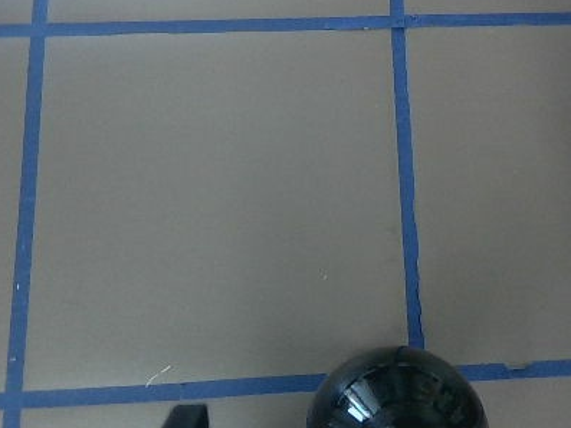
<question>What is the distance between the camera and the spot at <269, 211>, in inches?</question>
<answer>Approximately 17.0in.</answer>
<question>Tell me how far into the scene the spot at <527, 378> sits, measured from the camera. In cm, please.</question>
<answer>The camera is 40.3cm from the spot at <527, 378>.</answer>
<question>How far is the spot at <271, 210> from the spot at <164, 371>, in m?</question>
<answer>It comes to 0.116m.</answer>
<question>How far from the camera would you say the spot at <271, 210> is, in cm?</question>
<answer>Somewhere near 43.2cm.</answer>
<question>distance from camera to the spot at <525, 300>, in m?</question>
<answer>It's roughly 0.411m from the lens.</answer>
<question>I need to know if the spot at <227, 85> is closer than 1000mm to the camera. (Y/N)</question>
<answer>Y</answer>
